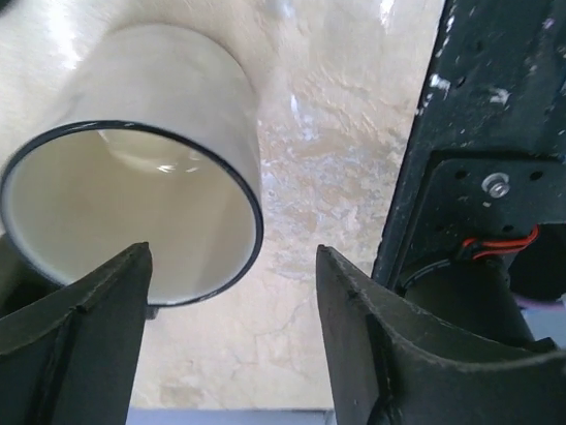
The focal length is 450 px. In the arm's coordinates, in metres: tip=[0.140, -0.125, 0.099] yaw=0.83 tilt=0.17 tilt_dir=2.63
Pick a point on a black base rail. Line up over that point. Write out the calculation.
Black base rail: pixel (535, 84)
Going straight down, the gripper lands at: (235, 223)
Gap right in the picture ≈ 0.135 m
Gap up in the picture ≈ 0.022 m
Picture right, in the arm's axes = (cos(yaw), sin(yaw)) = (cos(0.83), sin(0.83)) = (0.675, 0.738)
Picture up, in the arm's axes = (-sin(yaw), cos(yaw)) = (-0.738, 0.675)
Move = gap right × picture right + gap up × picture up = 0.135 × (0.675, 0.738) + 0.022 × (-0.738, 0.675) = (0.075, 0.114) m
Target = tip + move = (0.140, -0.125) + (0.075, 0.114) = (0.215, -0.011) m
Length of the move = √(0.075² + 0.114²) = 0.136 m
Lined up already (within 0.02 m)? 0.136 ≥ 0.02, so no
